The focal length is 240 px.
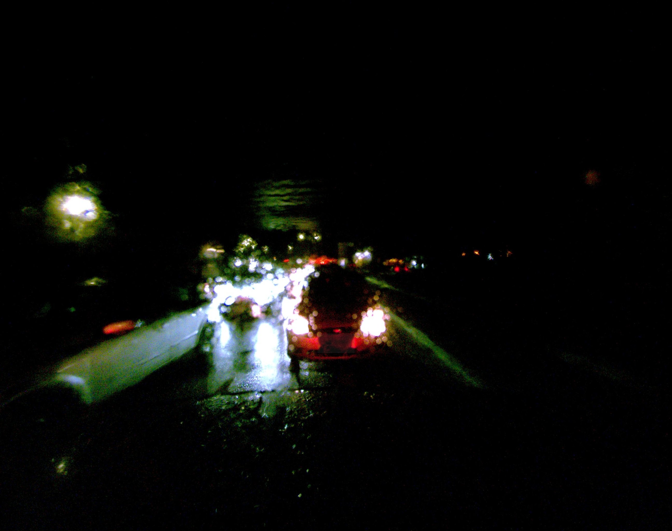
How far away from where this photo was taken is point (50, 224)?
32.4 feet

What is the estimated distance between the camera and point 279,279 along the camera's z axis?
11.3 m

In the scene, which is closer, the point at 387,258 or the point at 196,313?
the point at 196,313

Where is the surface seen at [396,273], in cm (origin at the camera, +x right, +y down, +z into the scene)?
(678, 57, 2687)

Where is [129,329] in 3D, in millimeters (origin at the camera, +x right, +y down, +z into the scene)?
(-2248, 661, 2555)

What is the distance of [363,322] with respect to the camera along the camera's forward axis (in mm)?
3681

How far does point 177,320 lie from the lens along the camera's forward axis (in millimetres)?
3652

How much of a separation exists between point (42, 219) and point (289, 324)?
13.0 metres

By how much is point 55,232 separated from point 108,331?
12.2 m

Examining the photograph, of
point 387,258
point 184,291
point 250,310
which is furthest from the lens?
point 387,258

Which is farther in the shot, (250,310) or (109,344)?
(250,310)

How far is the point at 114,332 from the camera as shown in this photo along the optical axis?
8.90ft

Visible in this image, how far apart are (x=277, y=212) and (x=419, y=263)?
51.6 meters

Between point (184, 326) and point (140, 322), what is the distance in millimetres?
833

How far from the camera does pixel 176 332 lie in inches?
139

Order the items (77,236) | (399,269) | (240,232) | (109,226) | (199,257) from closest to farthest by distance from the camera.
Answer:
(77,236)
(109,226)
(199,257)
(240,232)
(399,269)

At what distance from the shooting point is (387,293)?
11809 millimetres

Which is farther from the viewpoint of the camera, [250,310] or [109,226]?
[109,226]

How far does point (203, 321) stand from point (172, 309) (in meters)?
0.54

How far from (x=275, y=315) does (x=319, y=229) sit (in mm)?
14999

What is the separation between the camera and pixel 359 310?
4212 millimetres

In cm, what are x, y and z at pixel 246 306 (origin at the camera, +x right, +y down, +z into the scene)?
(-314, 133, 813)

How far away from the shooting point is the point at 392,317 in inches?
266
